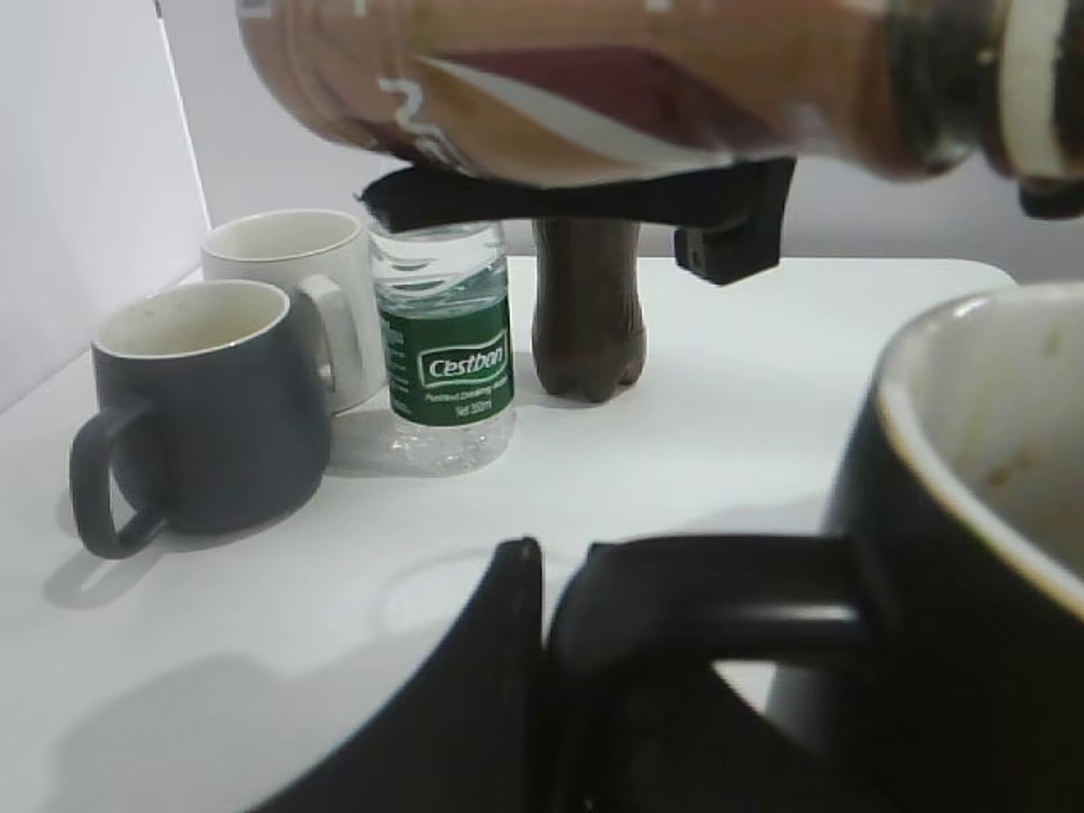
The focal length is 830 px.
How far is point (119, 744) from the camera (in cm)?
25.8
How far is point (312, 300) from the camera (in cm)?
38.5
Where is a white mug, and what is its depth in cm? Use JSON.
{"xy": [310, 253], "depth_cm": 39.6}
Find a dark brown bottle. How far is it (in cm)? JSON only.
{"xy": [588, 317], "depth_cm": 41.0}
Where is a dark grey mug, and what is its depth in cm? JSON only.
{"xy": [209, 431], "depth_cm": 31.8}
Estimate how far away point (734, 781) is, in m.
0.064
